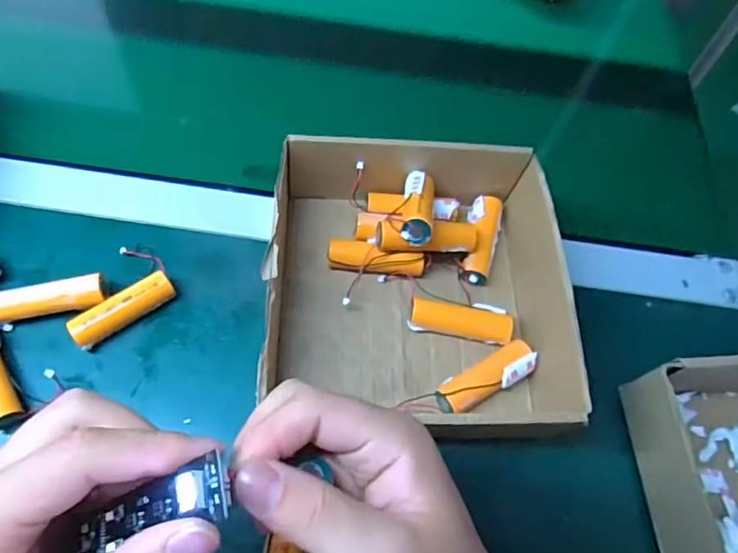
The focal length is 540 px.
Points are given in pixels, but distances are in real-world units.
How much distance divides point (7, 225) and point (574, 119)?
2.814ft

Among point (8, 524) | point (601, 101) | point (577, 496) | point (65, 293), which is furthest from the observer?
point (601, 101)

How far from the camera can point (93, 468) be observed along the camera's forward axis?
181 millimetres

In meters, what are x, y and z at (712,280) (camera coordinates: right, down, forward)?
(0.275, 0.003, 0.453)

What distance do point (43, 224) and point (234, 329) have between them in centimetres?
17.5

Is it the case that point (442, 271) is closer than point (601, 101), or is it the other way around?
point (442, 271)

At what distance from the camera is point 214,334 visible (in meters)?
0.38

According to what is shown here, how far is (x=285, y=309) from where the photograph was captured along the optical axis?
39.8 centimetres

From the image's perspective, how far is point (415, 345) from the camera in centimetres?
39.6

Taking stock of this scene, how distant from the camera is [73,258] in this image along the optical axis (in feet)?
1.29

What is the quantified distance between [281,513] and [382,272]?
23.2cm

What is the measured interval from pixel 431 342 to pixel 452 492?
168 mm

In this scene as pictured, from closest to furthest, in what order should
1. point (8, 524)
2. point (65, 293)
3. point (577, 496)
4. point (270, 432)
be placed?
point (8, 524)
point (270, 432)
point (65, 293)
point (577, 496)

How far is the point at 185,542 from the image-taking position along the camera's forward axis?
17.9 cm

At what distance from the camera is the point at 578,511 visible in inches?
15.54

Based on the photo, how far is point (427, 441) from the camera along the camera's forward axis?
0.770 ft

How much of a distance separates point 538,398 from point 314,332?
16.1 cm

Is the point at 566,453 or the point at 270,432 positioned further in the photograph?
the point at 566,453

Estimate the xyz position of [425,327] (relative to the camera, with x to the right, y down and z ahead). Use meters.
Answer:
(0.040, 0.036, 0.392)

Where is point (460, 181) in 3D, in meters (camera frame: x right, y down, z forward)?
(0.072, -0.075, 0.428)

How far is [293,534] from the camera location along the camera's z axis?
7.83 inches

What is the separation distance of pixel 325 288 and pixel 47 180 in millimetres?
248

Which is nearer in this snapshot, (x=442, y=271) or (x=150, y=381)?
(x=150, y=381)
